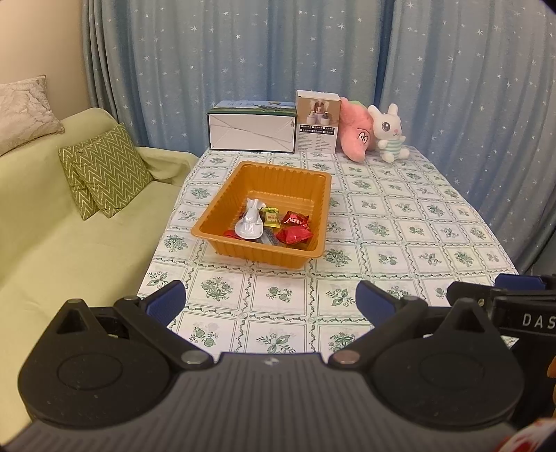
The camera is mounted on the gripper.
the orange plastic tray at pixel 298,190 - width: 21 centimetres
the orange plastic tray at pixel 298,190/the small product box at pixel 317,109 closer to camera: The orange plastic tray
